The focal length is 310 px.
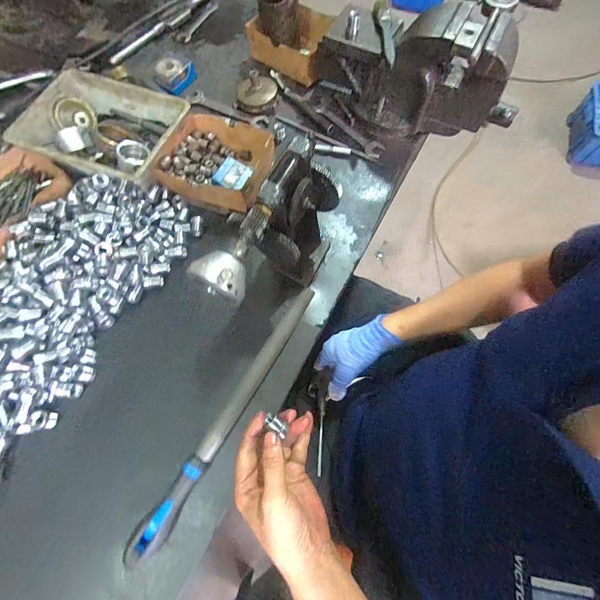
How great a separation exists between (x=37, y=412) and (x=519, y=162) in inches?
66.69

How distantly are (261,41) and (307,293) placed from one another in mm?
531

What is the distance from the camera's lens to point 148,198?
49.1 centimetres

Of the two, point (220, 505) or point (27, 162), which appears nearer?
point (220, 505)

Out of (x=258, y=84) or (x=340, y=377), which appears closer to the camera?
(x=340, y=377)

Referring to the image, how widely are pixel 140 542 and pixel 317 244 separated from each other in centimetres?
41.4

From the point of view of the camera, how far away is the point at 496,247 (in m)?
1.150

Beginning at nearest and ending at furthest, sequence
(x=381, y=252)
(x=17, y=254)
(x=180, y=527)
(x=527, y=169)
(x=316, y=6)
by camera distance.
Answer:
(x=180, y=527) → (x=17, y=254) → (x=381, y=252) → (x=527, y=169) → (x=316, y=6)

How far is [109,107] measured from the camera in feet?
1.820

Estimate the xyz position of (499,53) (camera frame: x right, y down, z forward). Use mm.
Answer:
(267, -330, 412)

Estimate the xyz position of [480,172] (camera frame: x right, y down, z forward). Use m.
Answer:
(0.724, -0.511, 1.237)

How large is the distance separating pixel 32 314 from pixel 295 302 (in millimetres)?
330

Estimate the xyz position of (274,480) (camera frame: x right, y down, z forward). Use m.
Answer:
(-0.023, 0.158, 0.269)

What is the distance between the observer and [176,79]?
59.8cm

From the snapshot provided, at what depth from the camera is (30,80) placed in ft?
1.985

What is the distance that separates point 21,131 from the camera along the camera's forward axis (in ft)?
1.630

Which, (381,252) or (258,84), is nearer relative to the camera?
(258,84)

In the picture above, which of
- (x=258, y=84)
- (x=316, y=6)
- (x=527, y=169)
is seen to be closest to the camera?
(x=258, y=84)

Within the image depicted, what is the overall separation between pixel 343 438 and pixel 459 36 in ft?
1.934

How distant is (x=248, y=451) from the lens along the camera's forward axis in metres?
0.296

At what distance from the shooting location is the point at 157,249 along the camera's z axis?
17.77 inches

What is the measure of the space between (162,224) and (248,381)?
0.275 metres

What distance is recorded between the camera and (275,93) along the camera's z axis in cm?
56.8
